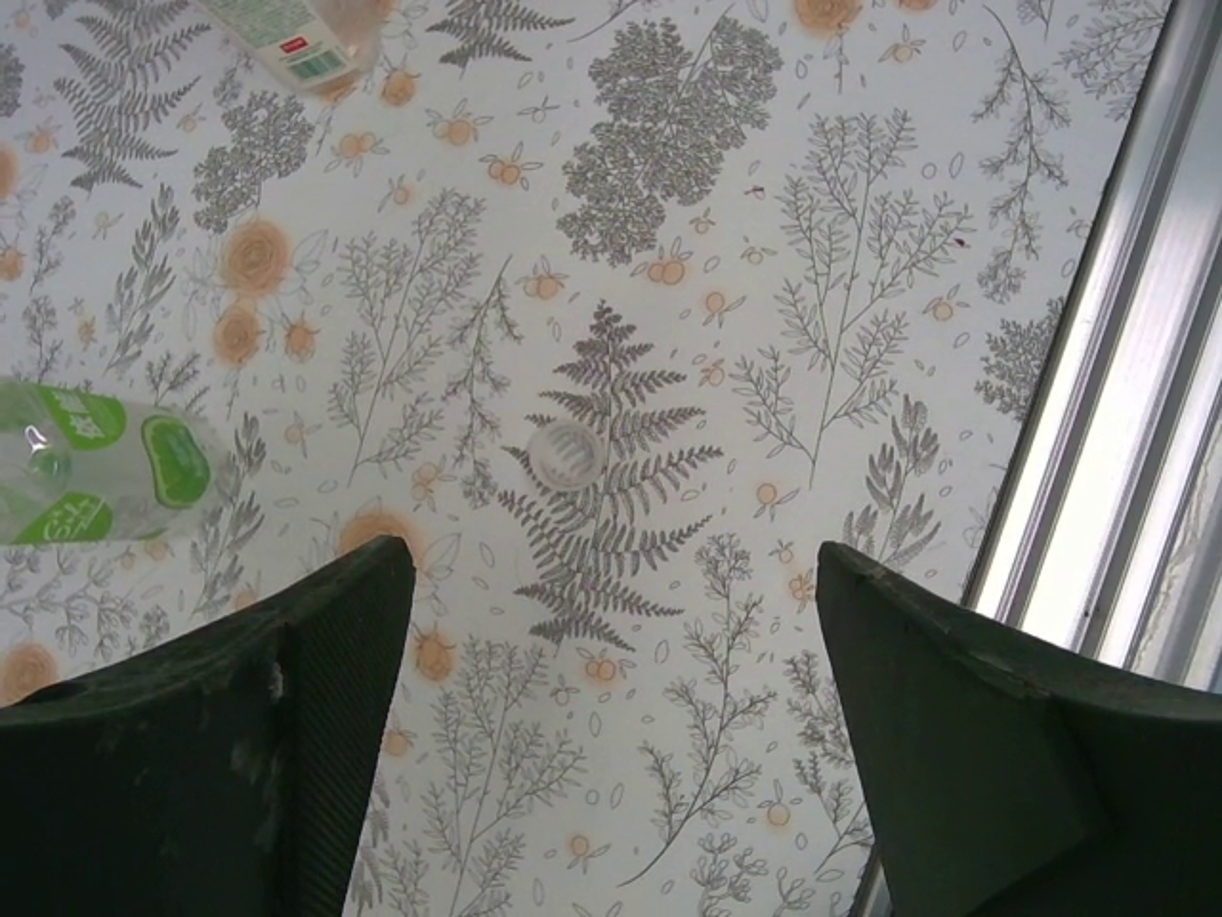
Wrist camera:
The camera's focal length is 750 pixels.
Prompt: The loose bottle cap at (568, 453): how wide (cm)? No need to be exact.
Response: roughly 4cm

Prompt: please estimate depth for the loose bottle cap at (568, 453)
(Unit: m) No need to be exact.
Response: roughly 0.35m

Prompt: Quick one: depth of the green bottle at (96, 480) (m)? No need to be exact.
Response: roughly 0.30m

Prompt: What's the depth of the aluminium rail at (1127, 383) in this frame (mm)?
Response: roughly 300mm

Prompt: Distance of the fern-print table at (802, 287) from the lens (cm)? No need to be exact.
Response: roughly 33cm

